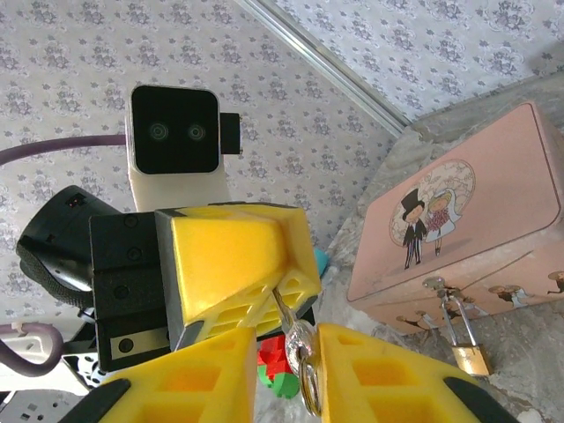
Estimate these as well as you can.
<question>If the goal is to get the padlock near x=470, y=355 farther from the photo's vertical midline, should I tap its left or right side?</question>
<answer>Left.</answer>
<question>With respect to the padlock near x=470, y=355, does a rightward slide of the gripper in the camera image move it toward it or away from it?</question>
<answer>Toward it.</answer>
